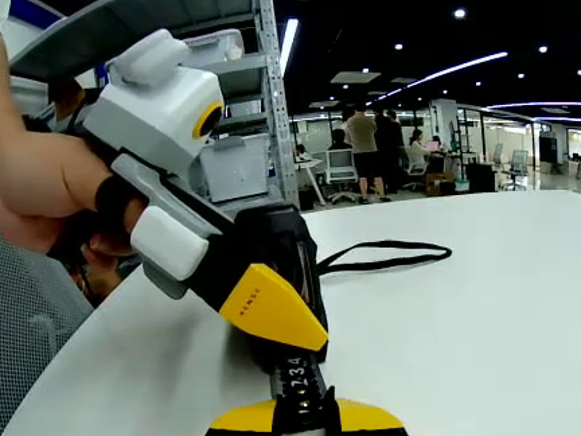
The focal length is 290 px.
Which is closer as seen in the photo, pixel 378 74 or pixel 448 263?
pixel 448 263

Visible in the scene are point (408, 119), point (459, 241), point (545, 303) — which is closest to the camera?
point (545, 303)

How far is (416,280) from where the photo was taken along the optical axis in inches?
8.74

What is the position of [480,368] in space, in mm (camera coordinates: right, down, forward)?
(101, 75, 110)

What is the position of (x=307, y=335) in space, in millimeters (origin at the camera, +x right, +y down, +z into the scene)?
(7, 54, 123)

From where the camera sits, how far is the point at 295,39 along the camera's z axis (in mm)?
3228

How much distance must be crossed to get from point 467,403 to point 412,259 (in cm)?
17.5

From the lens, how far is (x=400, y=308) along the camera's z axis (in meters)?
0.18

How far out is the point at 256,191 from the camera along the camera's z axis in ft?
3.96

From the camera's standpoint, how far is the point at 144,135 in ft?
0.43

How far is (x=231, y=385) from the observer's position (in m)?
0.14

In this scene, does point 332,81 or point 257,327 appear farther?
point 332,81

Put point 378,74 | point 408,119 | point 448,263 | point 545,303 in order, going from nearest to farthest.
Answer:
point 545,303
point 448,263
point 378,74
point 408,119

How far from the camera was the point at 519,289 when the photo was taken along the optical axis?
0.560ft

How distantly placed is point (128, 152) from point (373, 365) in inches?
6.95

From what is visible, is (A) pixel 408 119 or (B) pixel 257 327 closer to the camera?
(B) pixel 257 327

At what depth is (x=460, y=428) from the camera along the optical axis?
0.260 ft

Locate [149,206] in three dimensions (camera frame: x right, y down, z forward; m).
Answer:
(-0.064, -0.007, 0.119)

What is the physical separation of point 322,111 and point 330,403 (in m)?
6.27

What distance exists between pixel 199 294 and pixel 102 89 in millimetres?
135

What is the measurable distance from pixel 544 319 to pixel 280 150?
91.1 centimetres

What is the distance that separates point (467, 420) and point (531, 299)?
134 mm

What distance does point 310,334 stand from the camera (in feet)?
0.41
